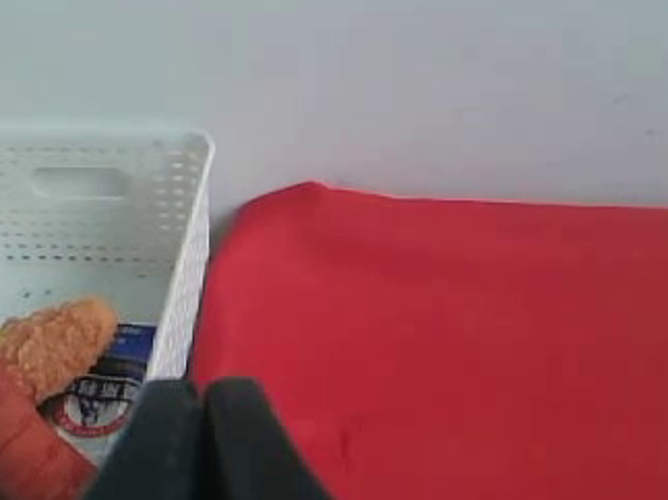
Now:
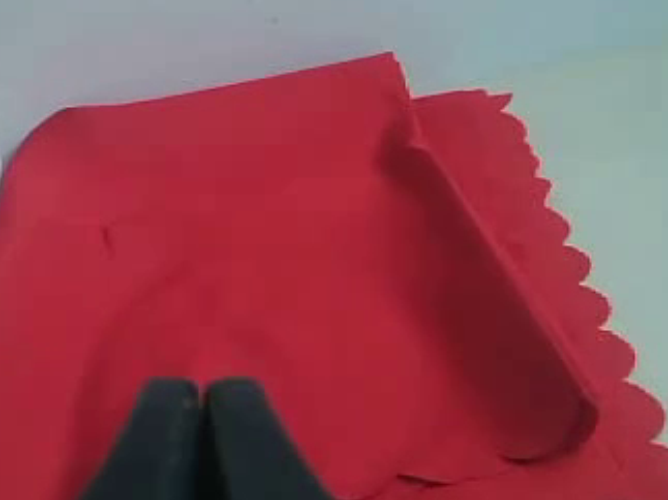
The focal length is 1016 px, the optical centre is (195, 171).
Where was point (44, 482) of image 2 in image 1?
out of view
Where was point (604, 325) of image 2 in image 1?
out of view
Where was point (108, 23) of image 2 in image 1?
[401, 93]
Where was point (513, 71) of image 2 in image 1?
out of view
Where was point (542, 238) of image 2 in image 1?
out of view
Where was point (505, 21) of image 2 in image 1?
out of view
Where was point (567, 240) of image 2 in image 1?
out of view
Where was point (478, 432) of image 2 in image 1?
out of view
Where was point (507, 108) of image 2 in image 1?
out of view
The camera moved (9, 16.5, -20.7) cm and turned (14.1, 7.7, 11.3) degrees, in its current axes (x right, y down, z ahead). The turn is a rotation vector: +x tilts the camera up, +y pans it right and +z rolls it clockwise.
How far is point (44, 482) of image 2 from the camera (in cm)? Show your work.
In image 1: out of view, so can't triangulate
Depth ≈ 41.6 cm
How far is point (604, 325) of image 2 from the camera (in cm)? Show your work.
In image 1: out of view, so can't triangulate
Depth ≈ 45.0 cm
